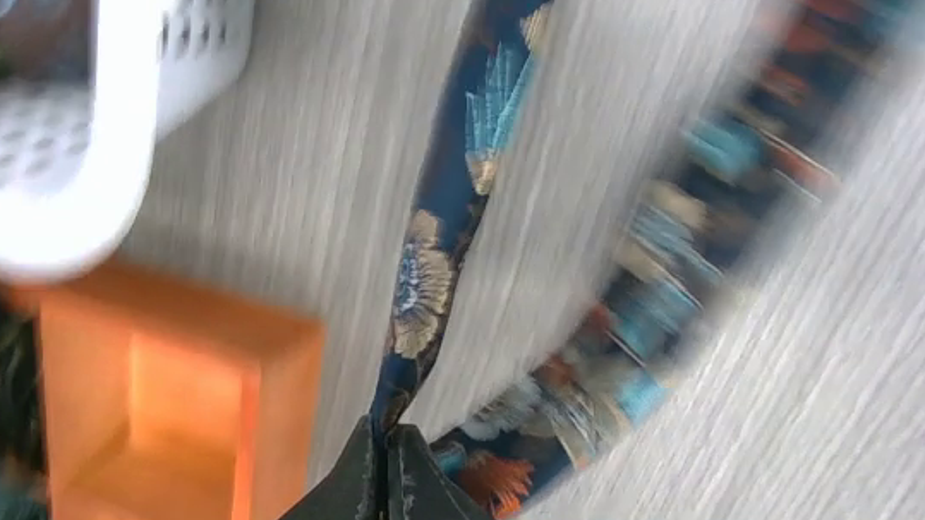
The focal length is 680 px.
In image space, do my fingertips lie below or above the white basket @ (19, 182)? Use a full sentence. In the image, the fingertips are below the white basket @ (19, 182).
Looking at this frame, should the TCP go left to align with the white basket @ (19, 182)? Yes.
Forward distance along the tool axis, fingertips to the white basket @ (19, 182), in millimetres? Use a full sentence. Projected onto the approach axis, the distance from the fingertips to the white basket @ (19, 182) comes to 53 millimetres.
